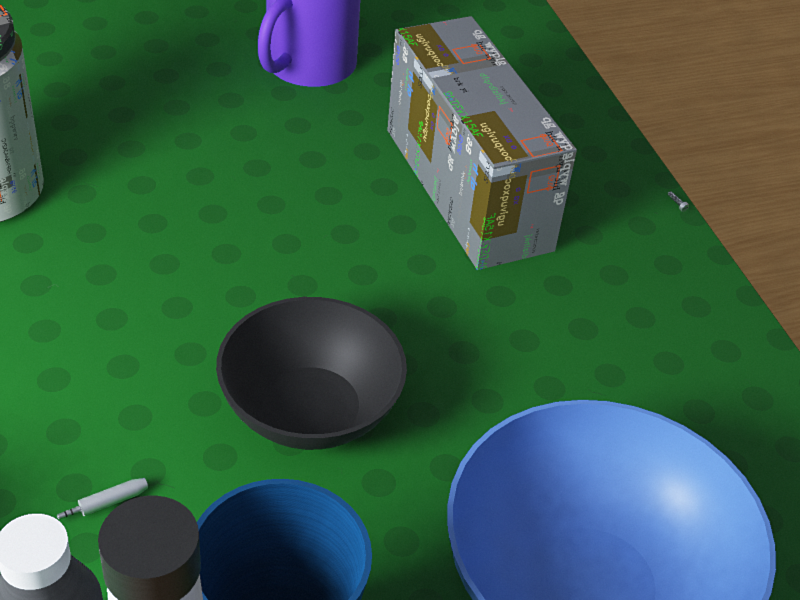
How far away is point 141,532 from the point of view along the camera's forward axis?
391mm

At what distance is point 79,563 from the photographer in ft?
1.914

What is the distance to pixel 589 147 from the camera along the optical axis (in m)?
1.034

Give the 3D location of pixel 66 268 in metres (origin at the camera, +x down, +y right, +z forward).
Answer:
(-0.022, -0.231, 0.894)

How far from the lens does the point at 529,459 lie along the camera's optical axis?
2.519ft

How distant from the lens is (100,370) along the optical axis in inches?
32.72

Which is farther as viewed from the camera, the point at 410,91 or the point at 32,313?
the point at 410,91

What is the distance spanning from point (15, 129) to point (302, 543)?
38.2 centimetres

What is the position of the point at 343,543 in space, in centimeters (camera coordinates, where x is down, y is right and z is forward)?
(12.3, -2.8, 65.0)

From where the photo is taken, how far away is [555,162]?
87.6 centimetres

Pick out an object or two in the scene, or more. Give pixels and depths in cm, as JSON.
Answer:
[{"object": "mug", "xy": [310, 40], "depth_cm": 103.3}, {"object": "plug", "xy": [107, 498], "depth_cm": 75.1}]

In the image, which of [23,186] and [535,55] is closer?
[23,186]

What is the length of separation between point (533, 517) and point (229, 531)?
0.661 feet

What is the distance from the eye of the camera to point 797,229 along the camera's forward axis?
2.246 metres

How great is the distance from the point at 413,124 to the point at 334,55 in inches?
4.70

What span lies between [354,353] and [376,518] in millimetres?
119

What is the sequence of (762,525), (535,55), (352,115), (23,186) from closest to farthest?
(762,525), (23,186), (352,115), (535,55)

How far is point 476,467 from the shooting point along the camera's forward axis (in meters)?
0.740
